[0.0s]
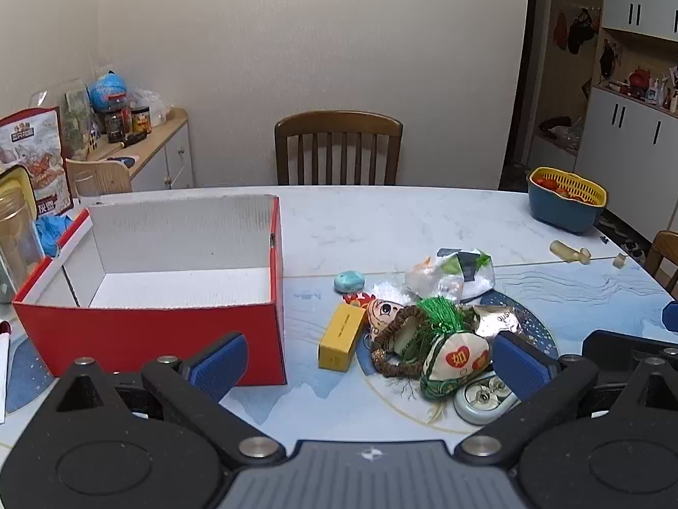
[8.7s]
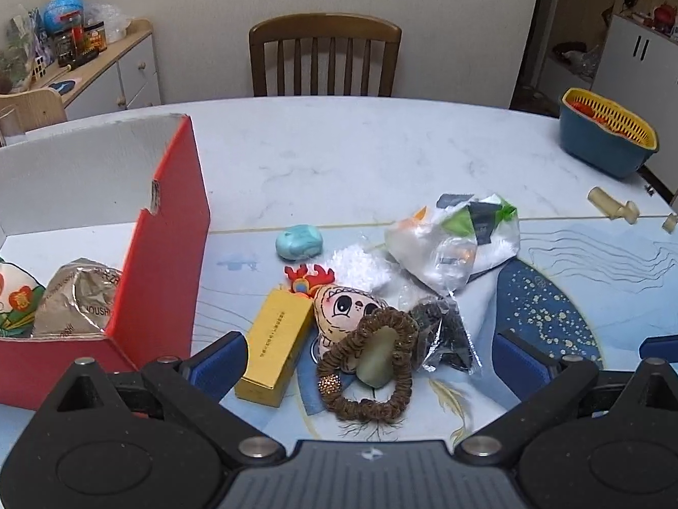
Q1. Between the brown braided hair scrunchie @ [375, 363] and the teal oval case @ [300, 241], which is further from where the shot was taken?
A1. teal oval case

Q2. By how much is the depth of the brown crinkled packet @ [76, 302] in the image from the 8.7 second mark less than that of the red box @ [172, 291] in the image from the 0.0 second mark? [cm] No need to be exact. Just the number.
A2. 25

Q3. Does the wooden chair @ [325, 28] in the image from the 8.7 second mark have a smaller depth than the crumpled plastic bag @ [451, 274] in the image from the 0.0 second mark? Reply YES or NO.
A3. NO

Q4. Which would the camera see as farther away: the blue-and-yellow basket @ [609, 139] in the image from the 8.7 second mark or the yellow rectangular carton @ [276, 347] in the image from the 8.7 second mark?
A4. blue-and-yellow basket

